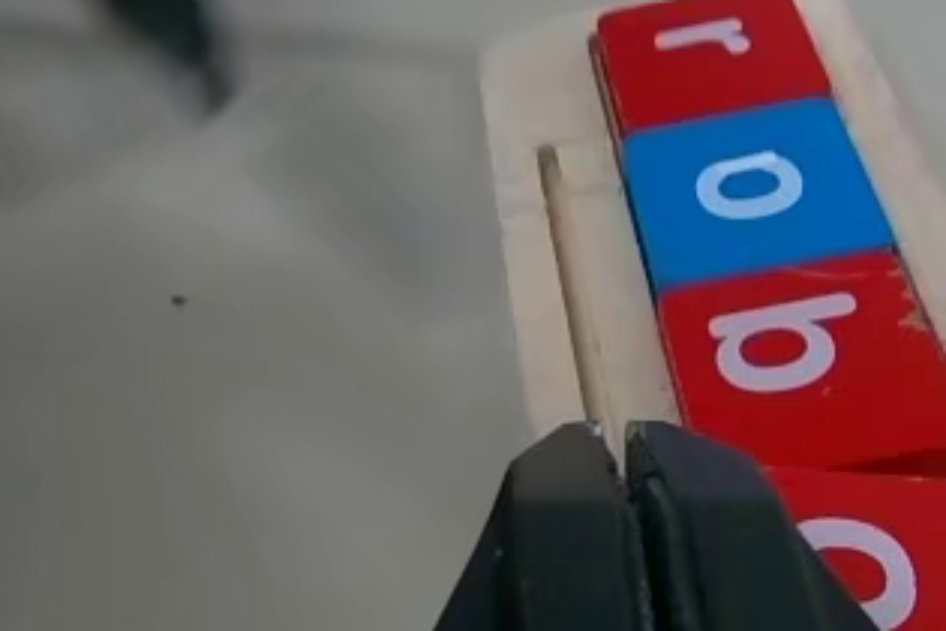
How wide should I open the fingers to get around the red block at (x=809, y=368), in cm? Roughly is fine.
To fit around the red block at (x=809, y=368), the fingers should spread 3 cm.

